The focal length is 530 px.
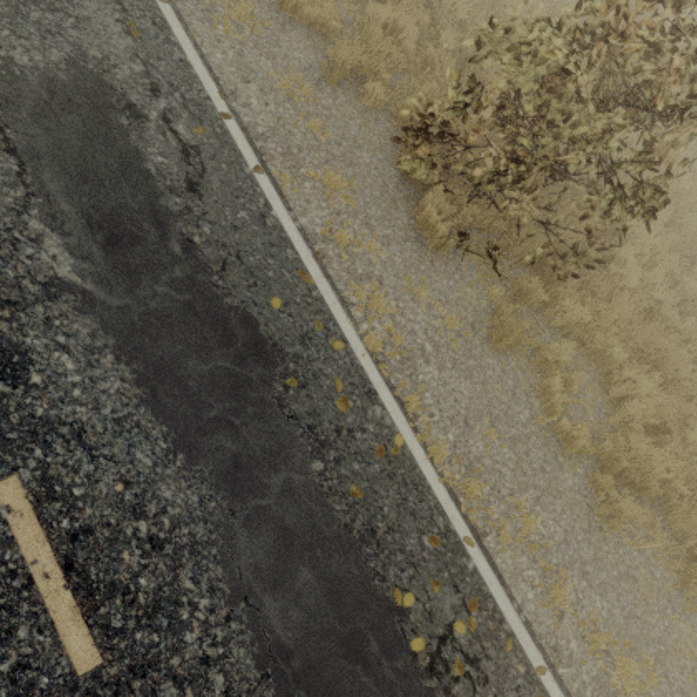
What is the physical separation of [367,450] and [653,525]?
4.42 metres

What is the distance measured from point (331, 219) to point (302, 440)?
2896mm

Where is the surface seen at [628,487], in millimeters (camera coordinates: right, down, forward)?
(3703, 1901, 7319)

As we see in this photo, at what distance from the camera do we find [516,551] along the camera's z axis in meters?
5.91

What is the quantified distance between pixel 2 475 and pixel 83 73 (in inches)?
169

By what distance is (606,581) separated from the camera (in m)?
6.39

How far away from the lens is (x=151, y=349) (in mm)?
4642

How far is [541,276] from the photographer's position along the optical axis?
872 centimetres

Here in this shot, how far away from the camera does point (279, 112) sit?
23.7 ft

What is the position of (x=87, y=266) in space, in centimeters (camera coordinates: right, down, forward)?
(-236, -72, 469)

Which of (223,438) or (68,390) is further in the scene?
(223,438)

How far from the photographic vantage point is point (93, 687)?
10.8 ft

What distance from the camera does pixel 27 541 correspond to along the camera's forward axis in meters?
3.49

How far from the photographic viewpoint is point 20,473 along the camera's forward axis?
3672 mm

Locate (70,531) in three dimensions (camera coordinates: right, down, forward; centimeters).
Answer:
(-209, 137, 366)

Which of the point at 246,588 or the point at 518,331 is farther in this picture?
the point at 518,331

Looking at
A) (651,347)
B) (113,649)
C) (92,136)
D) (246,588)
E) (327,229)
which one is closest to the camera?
(113,649)

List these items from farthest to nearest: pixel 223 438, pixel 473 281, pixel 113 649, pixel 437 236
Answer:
1. pixel 473 281
2. pixel 437 236
3. pixel 223 438
4. pixel 113 649

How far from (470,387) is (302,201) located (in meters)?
3.06

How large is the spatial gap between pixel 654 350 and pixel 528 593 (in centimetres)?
468

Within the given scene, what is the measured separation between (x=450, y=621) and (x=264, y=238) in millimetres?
4381

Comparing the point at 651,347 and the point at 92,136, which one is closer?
the point at 92,136

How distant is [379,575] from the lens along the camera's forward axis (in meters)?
4.77
